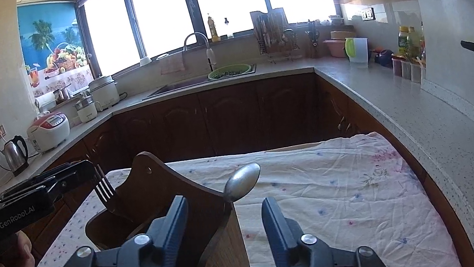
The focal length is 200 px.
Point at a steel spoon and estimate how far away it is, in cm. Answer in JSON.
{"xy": [243, 180], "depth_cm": 14.8}
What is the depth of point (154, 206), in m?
0.182
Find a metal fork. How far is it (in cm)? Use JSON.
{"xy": [107, 195], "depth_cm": 19.6}
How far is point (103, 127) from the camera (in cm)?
128.6
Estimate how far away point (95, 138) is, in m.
1.205
